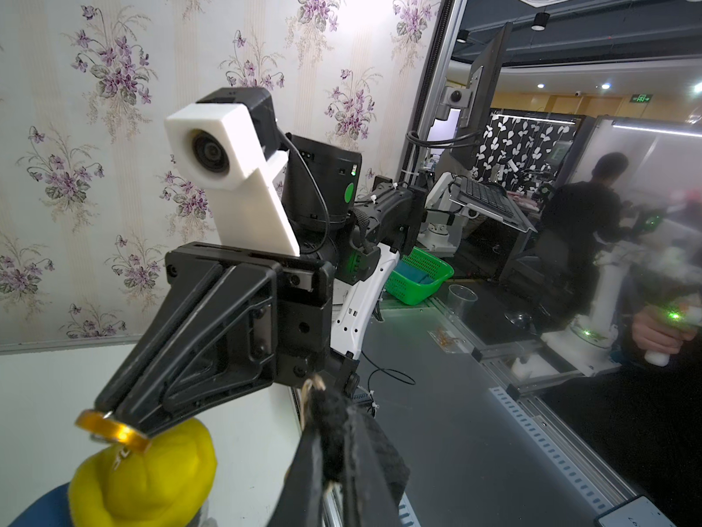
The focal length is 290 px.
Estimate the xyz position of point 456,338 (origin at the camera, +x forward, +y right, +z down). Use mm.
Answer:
(899, 311, 209)

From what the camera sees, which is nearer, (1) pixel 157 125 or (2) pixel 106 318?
(1) pixel 157 125

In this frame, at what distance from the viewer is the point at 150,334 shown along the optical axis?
12.1cm

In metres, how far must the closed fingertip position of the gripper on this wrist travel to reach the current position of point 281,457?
0.483

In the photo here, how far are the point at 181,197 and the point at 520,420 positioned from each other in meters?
0.880

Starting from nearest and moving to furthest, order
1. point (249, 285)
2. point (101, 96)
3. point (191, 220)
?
point (249, 285) < point (101, 96) < point (191, 220)

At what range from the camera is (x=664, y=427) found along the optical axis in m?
0.768

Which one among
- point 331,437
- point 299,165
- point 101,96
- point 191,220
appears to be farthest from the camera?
point 191,220

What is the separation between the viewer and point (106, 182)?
1.835ft

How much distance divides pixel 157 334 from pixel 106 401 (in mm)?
27

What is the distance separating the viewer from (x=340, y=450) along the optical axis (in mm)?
77

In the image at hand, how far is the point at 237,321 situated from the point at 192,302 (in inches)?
0.93

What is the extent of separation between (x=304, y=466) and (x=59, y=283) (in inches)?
31.73

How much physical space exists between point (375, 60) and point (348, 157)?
54.4cm

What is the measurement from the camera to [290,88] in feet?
2.023

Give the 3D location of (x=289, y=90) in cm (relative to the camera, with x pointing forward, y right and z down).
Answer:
(61.7, -13.3, -34.5)

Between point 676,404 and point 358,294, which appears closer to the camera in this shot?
point 358,294

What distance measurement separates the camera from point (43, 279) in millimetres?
583

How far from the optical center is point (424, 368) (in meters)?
0.757

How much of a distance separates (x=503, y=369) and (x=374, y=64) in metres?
0.787

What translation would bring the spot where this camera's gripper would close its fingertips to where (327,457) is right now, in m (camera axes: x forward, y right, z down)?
(-0.022, -0.002, -0.004)

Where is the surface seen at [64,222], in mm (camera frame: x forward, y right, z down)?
(558, -571, -76)

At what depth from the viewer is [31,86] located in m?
0.463

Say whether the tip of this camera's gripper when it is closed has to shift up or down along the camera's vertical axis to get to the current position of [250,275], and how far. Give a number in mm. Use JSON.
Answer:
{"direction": "up", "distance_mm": 44}

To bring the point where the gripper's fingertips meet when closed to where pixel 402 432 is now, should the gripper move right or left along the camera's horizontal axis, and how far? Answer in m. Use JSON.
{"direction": "right", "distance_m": 0.103}

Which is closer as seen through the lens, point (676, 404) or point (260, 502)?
point (260, 502)

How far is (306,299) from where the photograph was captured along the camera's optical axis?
170mm
